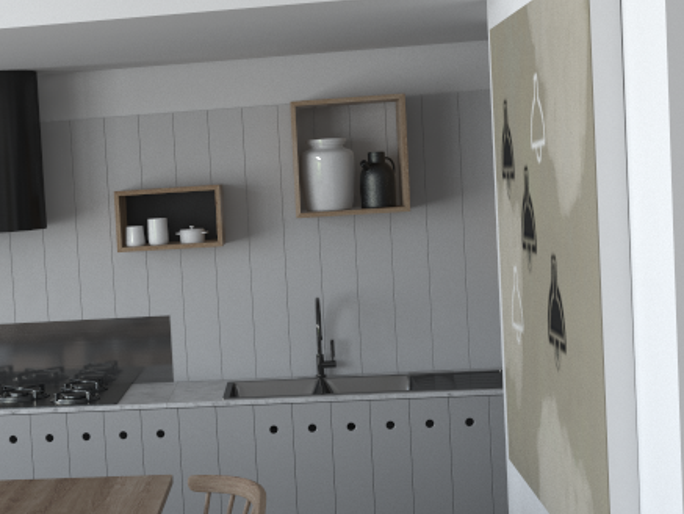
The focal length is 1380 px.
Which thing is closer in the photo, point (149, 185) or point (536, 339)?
point (536, 339)

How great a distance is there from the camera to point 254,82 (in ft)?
19.9

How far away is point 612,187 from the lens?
276cm

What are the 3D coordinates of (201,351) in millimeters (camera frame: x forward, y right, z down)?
(6126, -620, 420)

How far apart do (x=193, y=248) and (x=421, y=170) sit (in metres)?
1.04

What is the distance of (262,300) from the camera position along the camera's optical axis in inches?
241

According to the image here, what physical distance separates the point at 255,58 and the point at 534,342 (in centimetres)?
286

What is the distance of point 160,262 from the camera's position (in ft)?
20.0

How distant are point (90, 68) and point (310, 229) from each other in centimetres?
119

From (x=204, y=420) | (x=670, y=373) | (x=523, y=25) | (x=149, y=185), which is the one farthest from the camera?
(x=149, y=185)

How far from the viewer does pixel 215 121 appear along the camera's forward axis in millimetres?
6063

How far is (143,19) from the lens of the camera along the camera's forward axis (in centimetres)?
422

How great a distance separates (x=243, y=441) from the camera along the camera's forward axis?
558cm

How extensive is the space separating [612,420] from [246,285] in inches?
136

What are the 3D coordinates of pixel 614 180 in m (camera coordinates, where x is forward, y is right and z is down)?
(2.76, 0.50, -0.14)

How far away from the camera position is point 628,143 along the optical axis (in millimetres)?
2739

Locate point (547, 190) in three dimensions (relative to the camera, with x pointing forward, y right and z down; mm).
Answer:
(3266, 453, -150)

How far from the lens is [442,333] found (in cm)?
616

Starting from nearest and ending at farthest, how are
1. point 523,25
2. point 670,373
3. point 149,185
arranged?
1. point 670,373
2. point 523,25
3. point 149,185

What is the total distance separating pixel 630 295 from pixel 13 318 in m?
3.88

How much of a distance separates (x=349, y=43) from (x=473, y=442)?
5.46 ft

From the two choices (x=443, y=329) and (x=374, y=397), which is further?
(x=443, y=329)

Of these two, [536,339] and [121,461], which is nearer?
[536,339]
